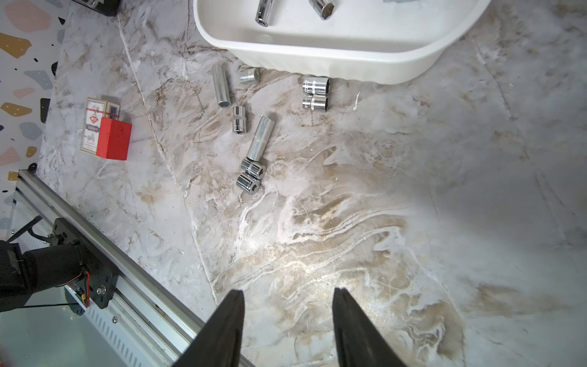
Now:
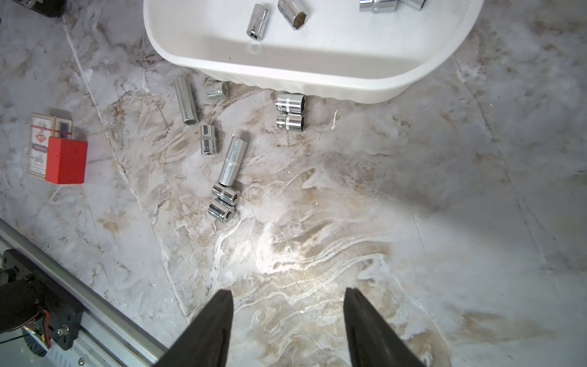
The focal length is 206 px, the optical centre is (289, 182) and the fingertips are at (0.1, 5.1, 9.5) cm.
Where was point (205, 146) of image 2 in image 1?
[237, 125]
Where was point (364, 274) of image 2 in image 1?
[379, 246]
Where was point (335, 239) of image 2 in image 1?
[353, 212]
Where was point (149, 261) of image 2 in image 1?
[179, 231]
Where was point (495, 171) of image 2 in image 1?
[513, 148]
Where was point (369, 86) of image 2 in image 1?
[391, 59]
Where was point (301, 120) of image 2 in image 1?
[326, 101]
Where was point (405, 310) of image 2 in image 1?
[419, 281]
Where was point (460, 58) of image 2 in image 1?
[481, 41]
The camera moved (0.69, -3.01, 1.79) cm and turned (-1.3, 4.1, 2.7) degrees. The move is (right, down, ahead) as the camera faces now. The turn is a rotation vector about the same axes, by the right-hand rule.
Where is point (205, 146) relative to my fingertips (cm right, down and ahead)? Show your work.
Match in image 1: (237, 125)
Lens distortion: small
With the camera's turn undone = (237, 125) rotated by (1.3, -4.1, -2.7) degrees = (218, 122)
Shift in y = 122 - 146 = -24 px
Pixels from centre = 122 - 182 = -60 px
Depth = (focal length * move down - pixels from centre * move ahead) / shift = (206 * (-3.01) - (-60) * 1.79) / (-24) = (-620.06 - (-107.4)) / (-24) = -512.66 / (-24) = 21.4 cm
Right of the camera ~ -8.7 cm
Down from the camera ~ -3.4 cm
From the fingertips = (right, down, depth) - fingertips = (-8.7, -3.4, 21.4) - (0.1, 5.1, 9.5) = (-8.8, -8.5, 11.9) cm
Between the fingers? no
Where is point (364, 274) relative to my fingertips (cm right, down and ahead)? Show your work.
Match in image 1: (379, 246)
Lens distortion: small
With the camera's turn undone = (379, 246) rotated by (1.3, -4.1, -2.7) degrees = (364, 235)
Shift in y = 235 - 274 = -39 px
Pixels from centre = 235 - 182 = 53 px
Depth = (focal length * move down - pixels from centre * move ahead) / shift = (206 * (-3.01) - 53 * 1.79) / (-39) = (-620.06 - 94.87) / (-39) = -714.93 / (-39) = 18.3 cm
Right of the camera ~ 6.7 cm
Down from the camera ~ 7.6 cm
From the fingertips = (right, down, depth) - fingertips = (6.7, 7.6, 18.3) - (0.1, 5.1, 9.5) = (6.6, 2.5, 8.8) cm
Between the fingers? no
